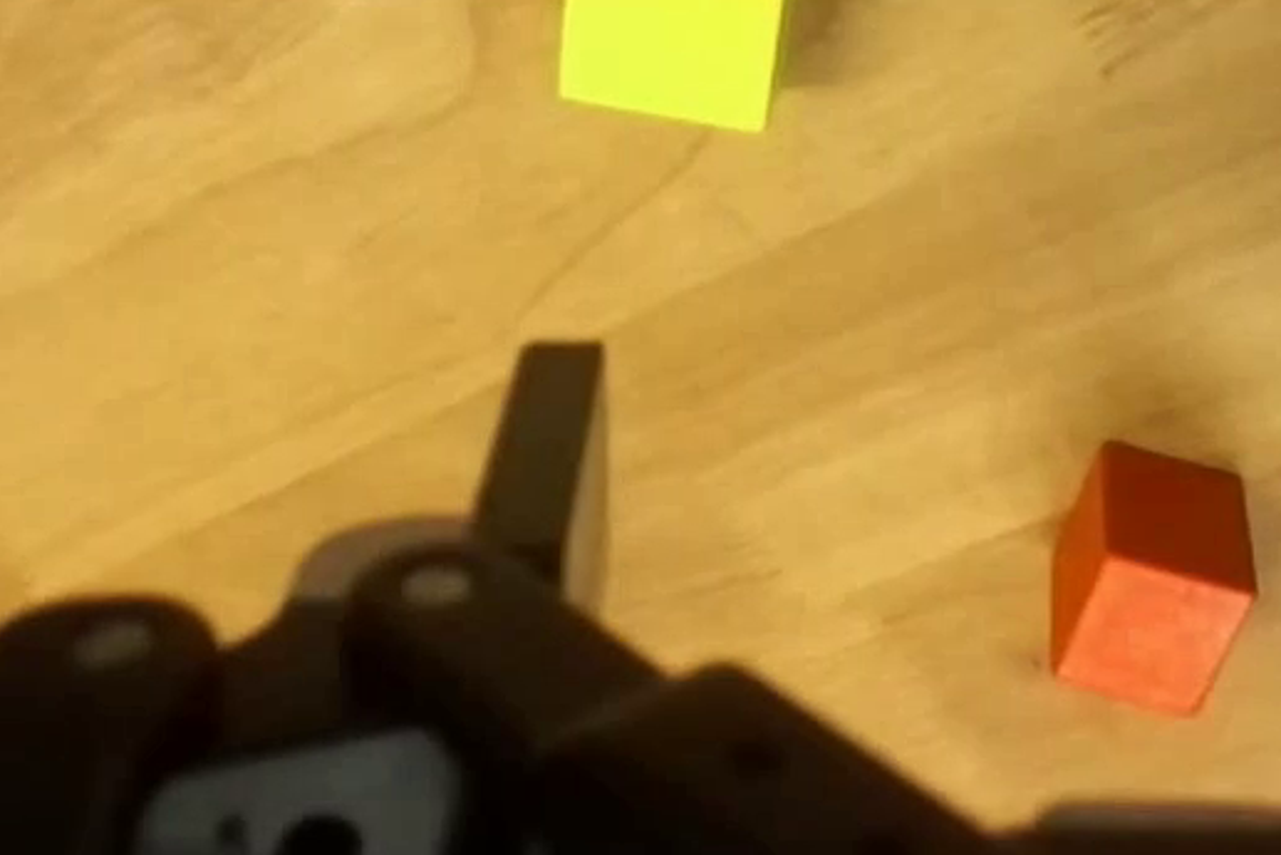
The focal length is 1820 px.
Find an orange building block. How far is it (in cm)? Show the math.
Location: (1150, 586)
Opposite edges: (1122, 698), (1184, 461)
Apparent span = √((1184 − 1122)² + (698 − 461)²) = 245 px
Physical span ≈ 4.5 cm
Depth = focal length × physical span / apparent span = 1820 × 4.5 / 245 = 33.4 cm
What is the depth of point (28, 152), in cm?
35.3
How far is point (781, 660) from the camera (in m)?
0.386
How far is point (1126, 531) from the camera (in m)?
0.323
